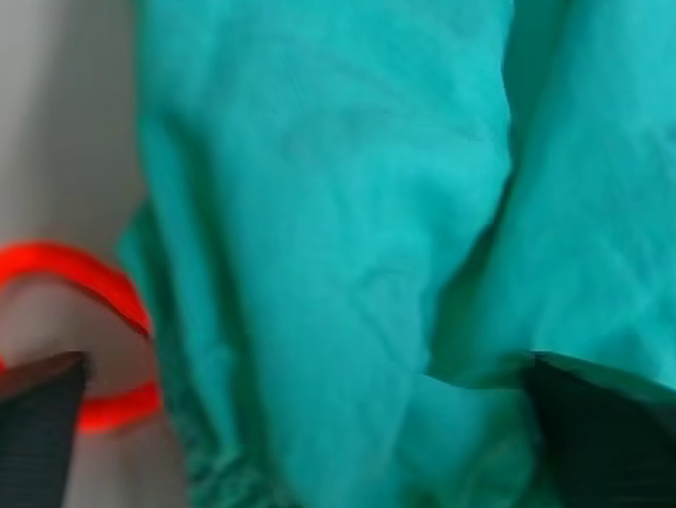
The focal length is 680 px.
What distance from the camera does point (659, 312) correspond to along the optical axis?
107 mm

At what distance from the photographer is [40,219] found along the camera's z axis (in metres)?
0.11

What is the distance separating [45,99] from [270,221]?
65 millimetres

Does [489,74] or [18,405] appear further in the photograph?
[489,74]

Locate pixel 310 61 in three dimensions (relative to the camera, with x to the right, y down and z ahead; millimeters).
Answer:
(-4, -26, 92)

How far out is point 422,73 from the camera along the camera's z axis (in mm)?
104

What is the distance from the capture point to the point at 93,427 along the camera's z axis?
0.331 ft

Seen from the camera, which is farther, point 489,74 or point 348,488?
point 489,74

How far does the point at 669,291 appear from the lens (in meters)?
0.11

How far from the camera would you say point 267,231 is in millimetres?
78

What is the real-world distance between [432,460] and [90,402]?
5.4cm

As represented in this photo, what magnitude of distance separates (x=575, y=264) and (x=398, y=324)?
0.120 feet

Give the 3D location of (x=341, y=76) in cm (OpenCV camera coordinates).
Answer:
(0.0, -2.4, 9.4)

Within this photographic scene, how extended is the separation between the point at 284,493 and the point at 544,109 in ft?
0.24

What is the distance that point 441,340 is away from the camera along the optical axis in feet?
0.34

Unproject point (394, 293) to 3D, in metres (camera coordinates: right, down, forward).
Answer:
(0.007, 0.005, 0.086)

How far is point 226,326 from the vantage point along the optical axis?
0.262ft

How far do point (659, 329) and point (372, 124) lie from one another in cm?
5.6

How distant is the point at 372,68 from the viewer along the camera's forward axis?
99mm

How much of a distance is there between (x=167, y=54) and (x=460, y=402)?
0.06 metres
